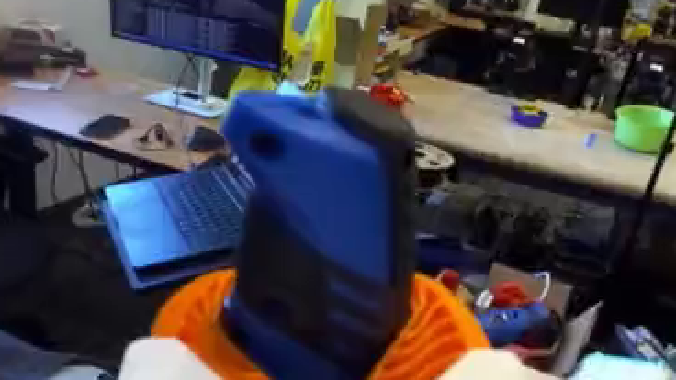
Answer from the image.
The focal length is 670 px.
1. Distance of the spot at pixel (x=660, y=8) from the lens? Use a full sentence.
Relative to the camera, the spot at pixel (x=660, y=8) sits at a depth of 5.6 m.
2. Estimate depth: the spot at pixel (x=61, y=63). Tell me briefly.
The depth of the spot at pixel (x=61, y=63) is 2.3 m.
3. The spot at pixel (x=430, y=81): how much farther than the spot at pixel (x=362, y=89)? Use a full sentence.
Compared with the spot at pixel (x=362, y=89), the spot at pixel (x=430, y=81) is farther from the lens by 0.5 m.
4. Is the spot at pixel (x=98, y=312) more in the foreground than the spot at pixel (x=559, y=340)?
No
